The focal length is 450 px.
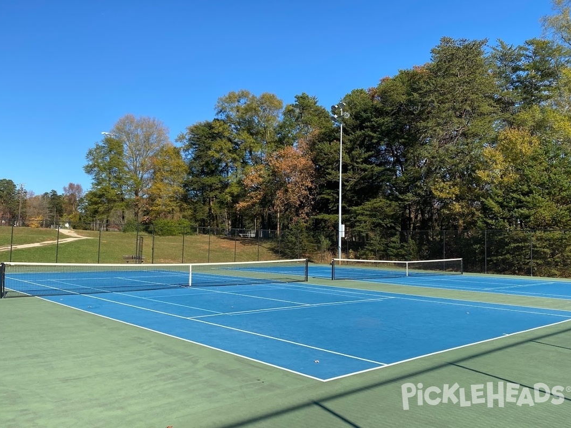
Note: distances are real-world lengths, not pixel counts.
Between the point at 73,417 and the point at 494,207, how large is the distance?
30426 mm

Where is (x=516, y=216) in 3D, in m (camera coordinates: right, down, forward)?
(14.71, 0.18, 29.31)

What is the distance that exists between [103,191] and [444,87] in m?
41.3

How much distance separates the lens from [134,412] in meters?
4.36

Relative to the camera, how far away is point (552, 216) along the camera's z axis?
27.9 metres

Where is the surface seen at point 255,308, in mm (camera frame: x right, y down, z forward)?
(-776, 2446, 11623)

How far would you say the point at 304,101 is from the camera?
2225 inches

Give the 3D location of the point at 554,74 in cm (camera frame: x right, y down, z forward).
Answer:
(2246, -1167, 3852)

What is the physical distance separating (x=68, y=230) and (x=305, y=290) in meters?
41.2

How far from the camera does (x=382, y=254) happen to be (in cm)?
3695

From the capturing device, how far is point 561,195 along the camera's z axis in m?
28.2

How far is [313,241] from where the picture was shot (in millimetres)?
39437

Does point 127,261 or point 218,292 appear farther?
point 127,261

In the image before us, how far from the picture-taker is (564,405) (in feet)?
15.7

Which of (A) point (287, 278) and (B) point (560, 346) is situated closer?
(B) point (560, 346)

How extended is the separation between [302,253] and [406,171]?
11.8 m

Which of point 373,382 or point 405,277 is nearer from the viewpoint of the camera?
point 373,382

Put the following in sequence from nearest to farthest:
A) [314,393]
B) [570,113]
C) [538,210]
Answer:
1. [314,393]
2. [538,210]
3. [570,113]

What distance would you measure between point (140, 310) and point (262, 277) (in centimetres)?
1184

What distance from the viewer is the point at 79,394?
15.9 feet

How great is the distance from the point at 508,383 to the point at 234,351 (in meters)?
3.74

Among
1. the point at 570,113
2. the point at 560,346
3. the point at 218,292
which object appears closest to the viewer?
the point at 560,346

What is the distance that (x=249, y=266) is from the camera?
3287 cm
